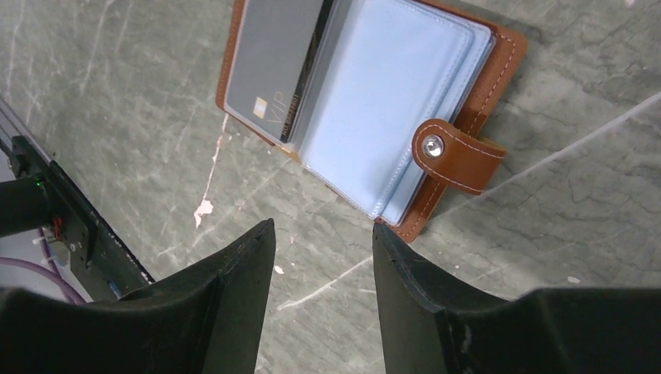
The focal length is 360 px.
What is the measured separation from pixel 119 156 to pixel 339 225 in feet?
0.83

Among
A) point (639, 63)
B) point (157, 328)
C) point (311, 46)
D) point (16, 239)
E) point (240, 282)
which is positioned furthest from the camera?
point (16, 239)

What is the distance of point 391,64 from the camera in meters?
0.16

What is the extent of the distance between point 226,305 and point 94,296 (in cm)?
46.8

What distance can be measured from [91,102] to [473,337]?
408 mm

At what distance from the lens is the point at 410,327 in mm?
71

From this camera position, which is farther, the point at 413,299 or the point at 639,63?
the point at 639,63

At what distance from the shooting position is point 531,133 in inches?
5.72

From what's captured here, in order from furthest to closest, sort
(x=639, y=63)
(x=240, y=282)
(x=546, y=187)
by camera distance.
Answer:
1. (x=546, y=187)
2. (x=639, y=63)
3. (x=240, y=282)

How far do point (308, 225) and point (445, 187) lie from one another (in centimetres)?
9.4

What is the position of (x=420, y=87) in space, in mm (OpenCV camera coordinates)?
(39, -43, 154)

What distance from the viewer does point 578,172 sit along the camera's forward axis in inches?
5.48

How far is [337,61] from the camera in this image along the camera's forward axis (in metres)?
0.17

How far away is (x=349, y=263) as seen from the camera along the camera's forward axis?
0.704 feet

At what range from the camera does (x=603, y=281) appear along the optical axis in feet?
0.47

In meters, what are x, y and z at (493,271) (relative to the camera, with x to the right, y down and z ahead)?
(0.076, 0.040, 0.167)

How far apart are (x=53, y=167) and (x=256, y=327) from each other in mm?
458

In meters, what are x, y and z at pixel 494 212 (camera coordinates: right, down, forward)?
(0.074, 0.012, 0.161)

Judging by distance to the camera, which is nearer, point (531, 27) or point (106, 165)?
point (531, 27)

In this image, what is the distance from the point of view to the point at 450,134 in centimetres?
14.0

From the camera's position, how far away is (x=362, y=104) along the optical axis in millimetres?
173

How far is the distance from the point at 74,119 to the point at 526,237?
0.43 metres
